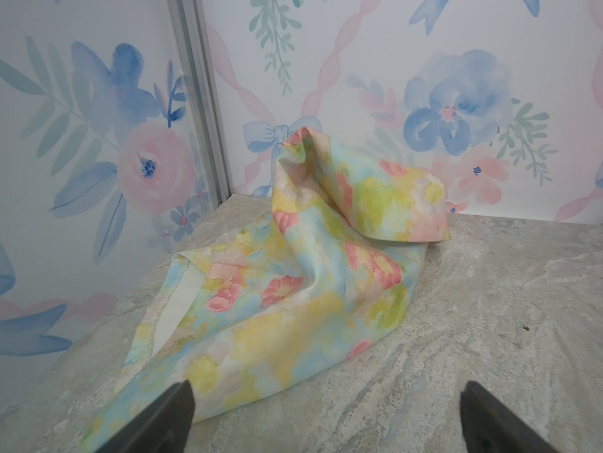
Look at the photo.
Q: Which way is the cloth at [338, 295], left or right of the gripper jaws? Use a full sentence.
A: The lateral correction needed for the cloth at [338, 295] is to the right.
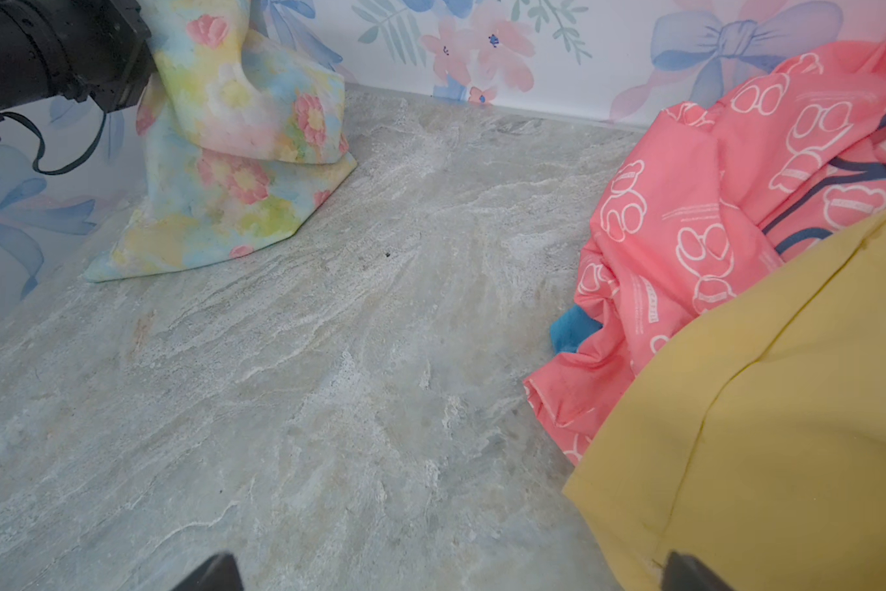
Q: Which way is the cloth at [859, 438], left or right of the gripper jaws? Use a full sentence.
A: The lateral correction needed for the cloth at [859, 438] is to the right.
